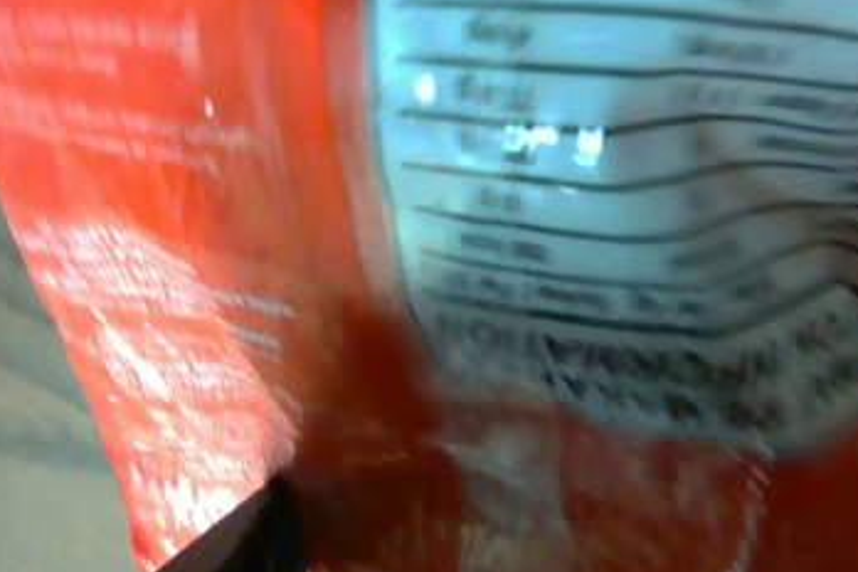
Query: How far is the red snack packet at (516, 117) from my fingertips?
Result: 0.053 metres
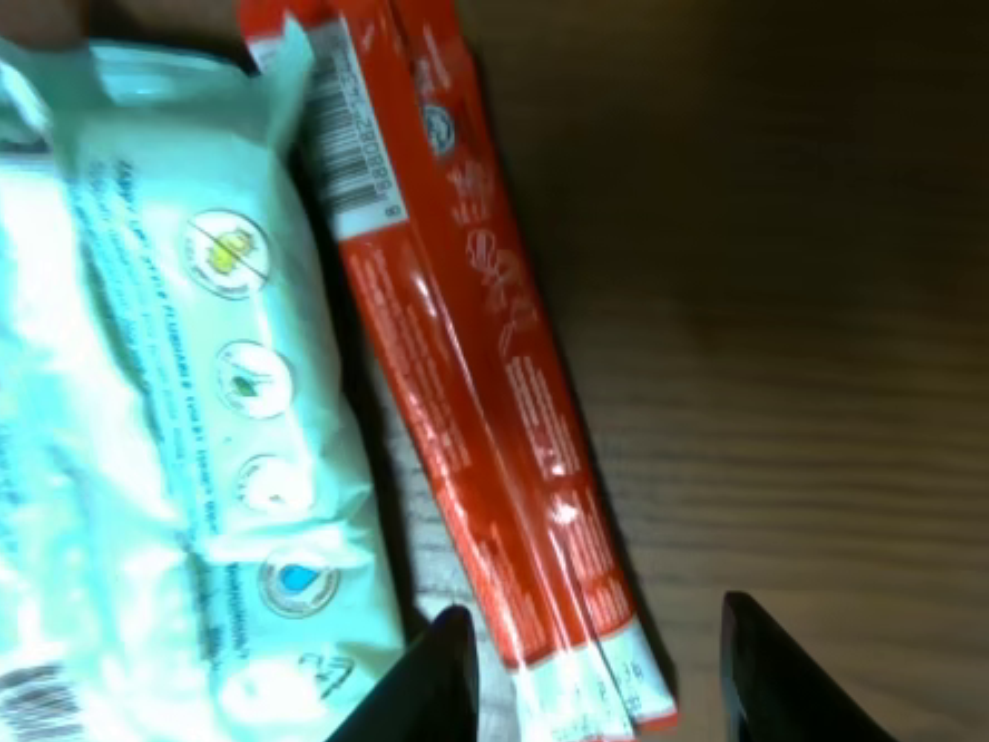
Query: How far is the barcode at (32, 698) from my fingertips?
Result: 0.092 metres
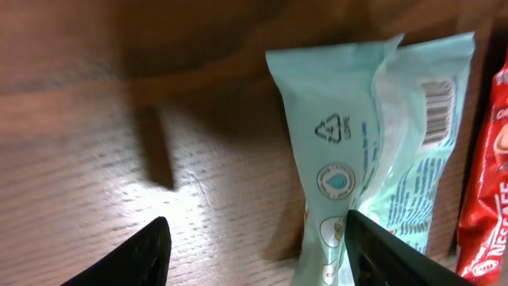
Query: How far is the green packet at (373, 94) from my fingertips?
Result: 0.069 metres
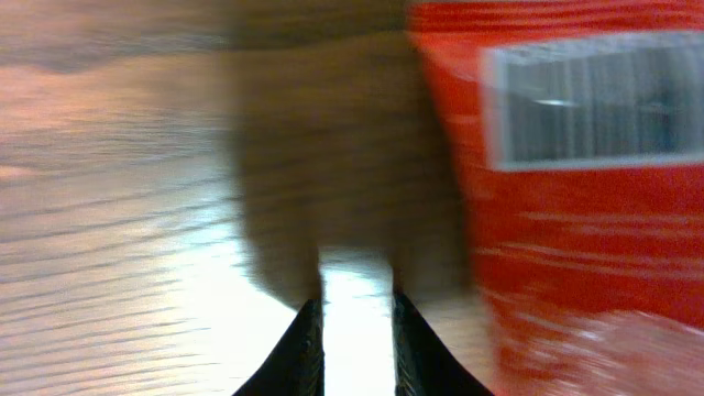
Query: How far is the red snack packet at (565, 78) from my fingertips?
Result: 0.078 metres
